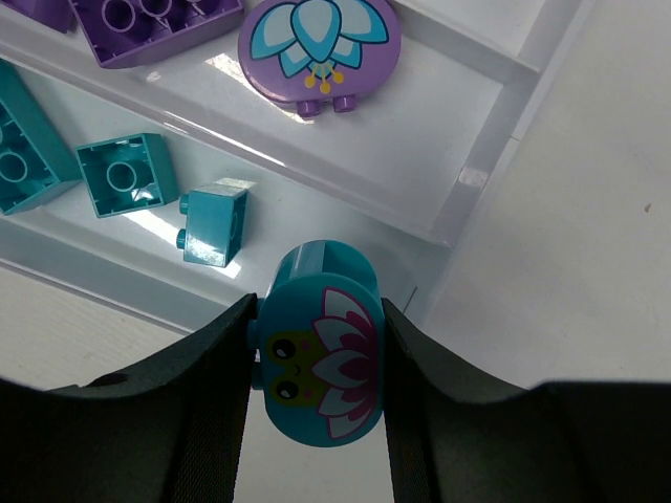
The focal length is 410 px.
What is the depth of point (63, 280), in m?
0.178
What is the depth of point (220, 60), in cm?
18.6
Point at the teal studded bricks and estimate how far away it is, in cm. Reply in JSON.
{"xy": [131, 173], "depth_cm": 18.5}
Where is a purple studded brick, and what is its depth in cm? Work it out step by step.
Position in the image: (158, 21)
Endpoints: (84, 34), (223, 34)
Apparent size = 223 - 84 = 139 px
True size ≈ 5.5 cm
Distance from the camera = focal length · true size / apparent size = 410 · 5.5 / 139 = 16.2 cm
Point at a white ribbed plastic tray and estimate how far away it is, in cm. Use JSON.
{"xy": [478, 173], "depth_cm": 17.8}
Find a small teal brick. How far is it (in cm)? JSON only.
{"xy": [215, 222], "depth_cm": 17.3}
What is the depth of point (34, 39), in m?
0.183
